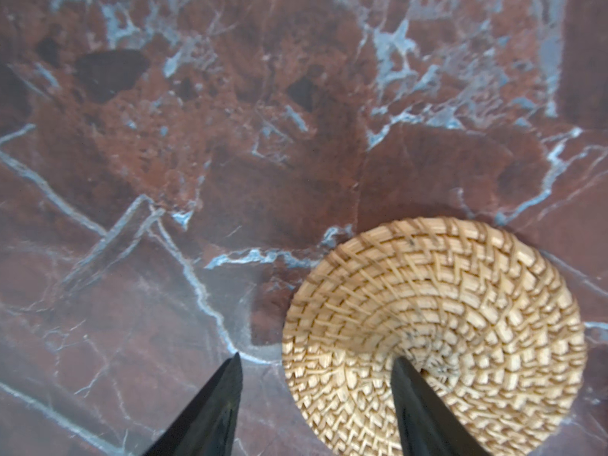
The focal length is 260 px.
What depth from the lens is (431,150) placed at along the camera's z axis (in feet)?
0.263

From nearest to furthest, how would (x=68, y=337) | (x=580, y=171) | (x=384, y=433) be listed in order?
(x=580, y=171) < (x=384, y=433) < (x=68, y=337)

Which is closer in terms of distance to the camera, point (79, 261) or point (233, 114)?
point (233, 114)

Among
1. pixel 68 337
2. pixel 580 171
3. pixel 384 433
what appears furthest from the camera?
pixel 68 337

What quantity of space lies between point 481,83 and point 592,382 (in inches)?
4.26

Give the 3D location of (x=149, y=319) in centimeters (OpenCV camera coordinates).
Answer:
(-6.5, 3.7, 11.3)

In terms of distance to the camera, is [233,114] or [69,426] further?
[69,426]

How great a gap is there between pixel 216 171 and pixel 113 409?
124 millimetres

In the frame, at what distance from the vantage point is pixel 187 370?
0.382ft

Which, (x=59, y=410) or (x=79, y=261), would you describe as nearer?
(x=79, y=261)

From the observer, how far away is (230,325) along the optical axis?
107mm

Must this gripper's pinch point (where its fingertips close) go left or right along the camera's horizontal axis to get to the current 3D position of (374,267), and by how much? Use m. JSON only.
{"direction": "right", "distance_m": 0.020}

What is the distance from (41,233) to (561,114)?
19.2 cm

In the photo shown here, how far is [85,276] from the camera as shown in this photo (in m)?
0.113

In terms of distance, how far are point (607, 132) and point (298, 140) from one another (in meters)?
0.093

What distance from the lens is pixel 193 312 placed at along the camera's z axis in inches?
4.27

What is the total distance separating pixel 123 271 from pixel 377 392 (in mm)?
112

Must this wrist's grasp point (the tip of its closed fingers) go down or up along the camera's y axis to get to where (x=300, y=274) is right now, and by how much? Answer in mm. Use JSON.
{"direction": "up", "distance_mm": 34}

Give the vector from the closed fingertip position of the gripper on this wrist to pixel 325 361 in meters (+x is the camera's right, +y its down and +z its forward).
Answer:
(0.004, -0.003, 0.004)

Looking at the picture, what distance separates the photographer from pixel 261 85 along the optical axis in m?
0.084

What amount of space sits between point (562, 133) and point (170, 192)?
0.428 ft

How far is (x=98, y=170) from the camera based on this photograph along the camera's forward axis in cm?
10.0

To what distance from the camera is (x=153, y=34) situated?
0.281 ft

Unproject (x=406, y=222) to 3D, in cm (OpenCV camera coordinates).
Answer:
(3.4, -0.2, 8.3)

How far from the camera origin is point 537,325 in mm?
82

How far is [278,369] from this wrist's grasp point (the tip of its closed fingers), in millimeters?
21

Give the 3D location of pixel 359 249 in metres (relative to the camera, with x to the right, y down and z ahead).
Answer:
(0.019, 0.007, 0.087)
